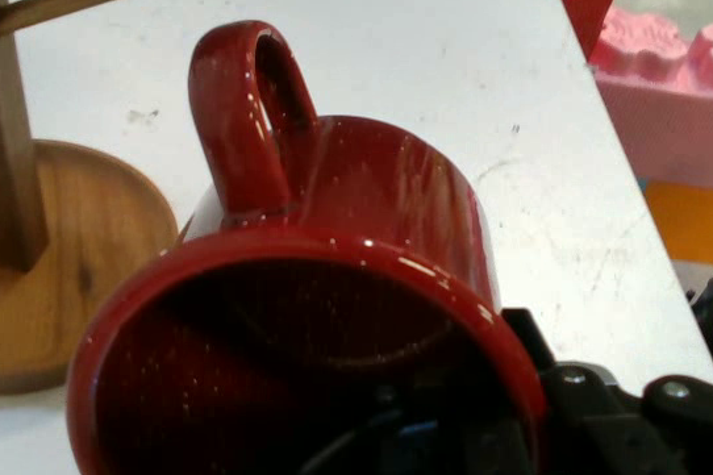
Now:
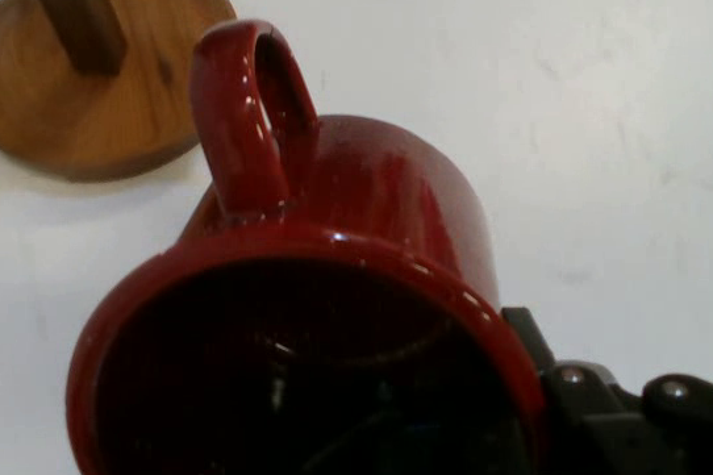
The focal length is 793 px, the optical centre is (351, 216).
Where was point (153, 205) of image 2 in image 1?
[31, 434]
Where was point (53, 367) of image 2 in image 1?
out of view
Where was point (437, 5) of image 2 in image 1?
hidden
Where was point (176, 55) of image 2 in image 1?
[102, 260]
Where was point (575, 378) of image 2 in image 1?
on the gripper
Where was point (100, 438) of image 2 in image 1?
on the gripper
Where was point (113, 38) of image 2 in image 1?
[35, 231]
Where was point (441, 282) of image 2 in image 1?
moved
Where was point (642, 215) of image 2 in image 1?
out of view
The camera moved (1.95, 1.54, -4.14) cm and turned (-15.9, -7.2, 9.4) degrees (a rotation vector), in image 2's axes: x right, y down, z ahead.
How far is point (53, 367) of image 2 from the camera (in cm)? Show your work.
Same point in image 1: out of view, so can't triangulate
Depth by eye ≈ 34.6 cm
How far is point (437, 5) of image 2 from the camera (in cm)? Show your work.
Same point in image 1: hidden, so can't triangulate
Depth by eye ≈ 44.6 cm
